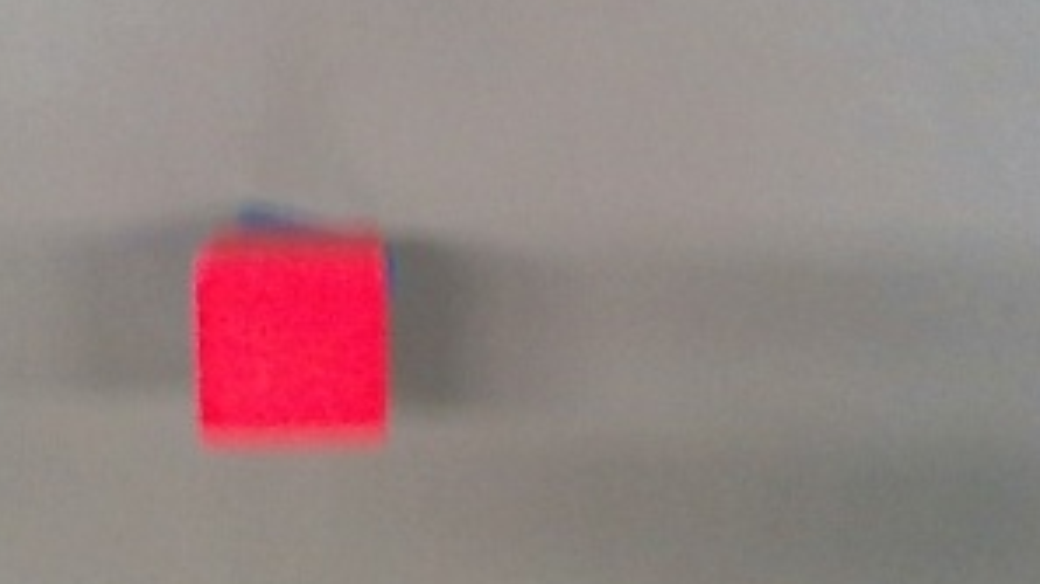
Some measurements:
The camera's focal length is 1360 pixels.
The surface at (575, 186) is 0.0 cm above the table.
